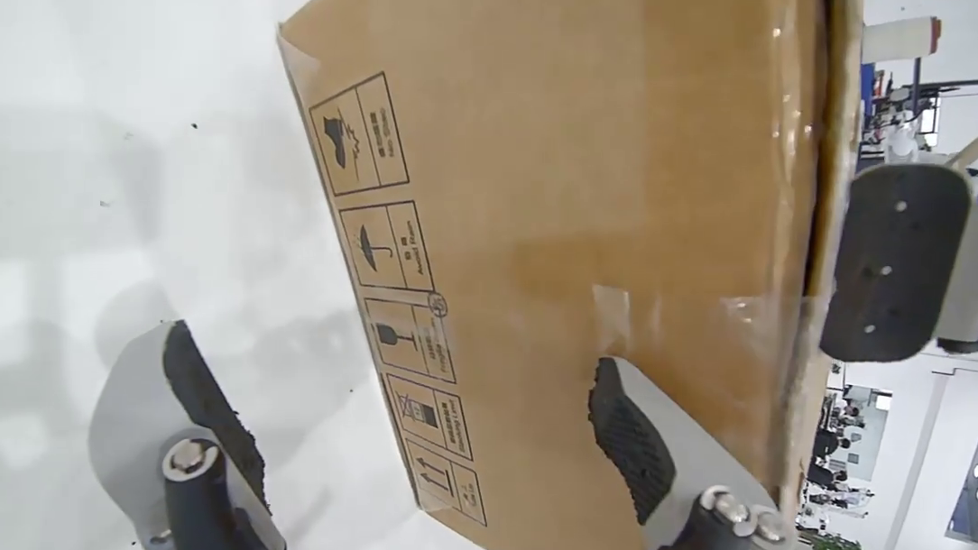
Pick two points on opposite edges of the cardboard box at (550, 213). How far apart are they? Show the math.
Physical size ≈ 16.1 cm
Edge pixels: (333, 213), (841, 213)
Size in the image = 841 − 333 = 508 px
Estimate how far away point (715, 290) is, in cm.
9.7
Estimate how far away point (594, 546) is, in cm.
15.0
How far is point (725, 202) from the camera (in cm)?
9.0
